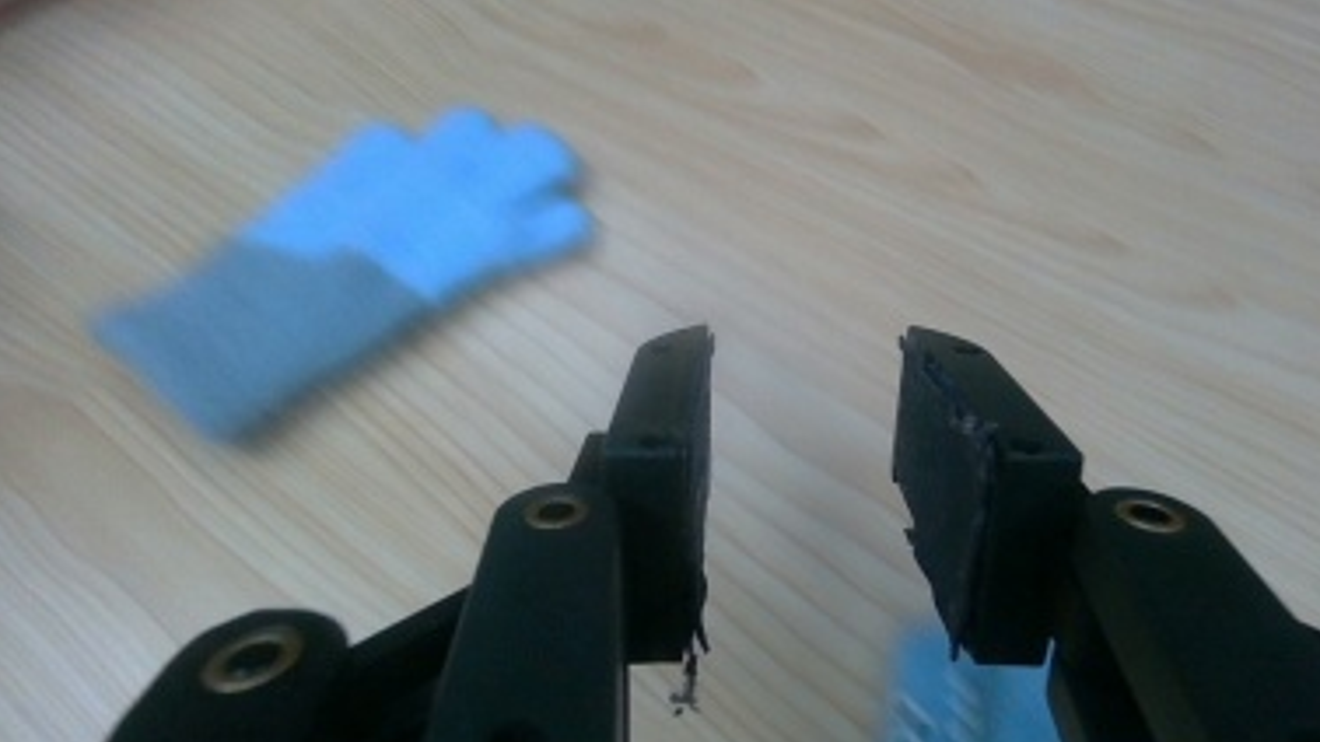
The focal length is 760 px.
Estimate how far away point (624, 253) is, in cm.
22.9
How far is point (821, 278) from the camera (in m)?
0.224
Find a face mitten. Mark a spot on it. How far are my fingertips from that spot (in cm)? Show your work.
Where the fingertips would meet: at (790, 404), depth ≈ 11.2 cm
Face mitten: at (428, 211), depth ≈ 22.4 cm
Ahead = object depth - fingertip depth = 22.4 - 11.2 = 11.2 cm
Right of the fingertips ≈ -9.8 cm
Down from the fingertips ≈ -5.0 cm
Distance = sqrt(ahead^2 + right^2 + down^2) = sqrt(11.2^2 + (-9.8)^2 + (-5.0)^2) = 15.7 cm
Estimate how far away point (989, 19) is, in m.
0.287
